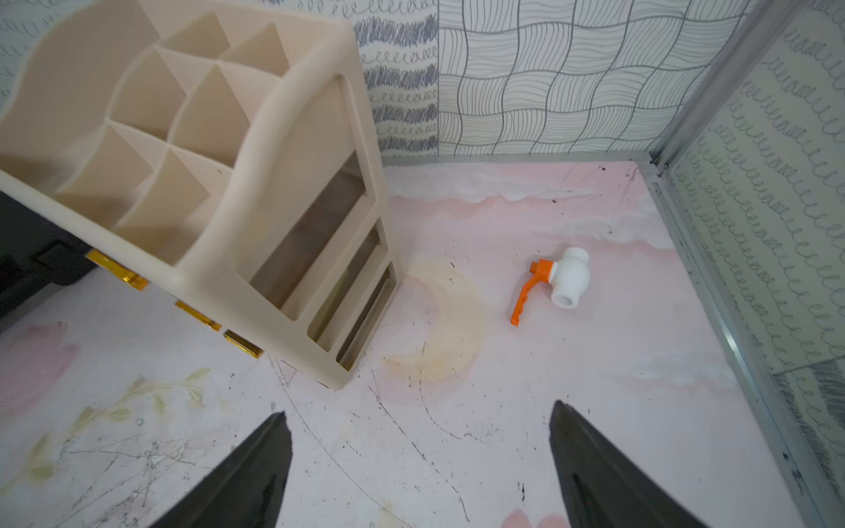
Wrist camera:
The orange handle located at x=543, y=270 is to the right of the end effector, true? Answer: yes
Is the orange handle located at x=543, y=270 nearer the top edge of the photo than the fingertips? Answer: Yes.
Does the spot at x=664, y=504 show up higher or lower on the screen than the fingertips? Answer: The spot at x=664, y=504 is lower in the photo.
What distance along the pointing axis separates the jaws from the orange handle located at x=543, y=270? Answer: I'd say 0.267 meters.
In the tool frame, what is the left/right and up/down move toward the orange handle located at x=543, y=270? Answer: Move 0.156 meters right and 0.092 meters down.
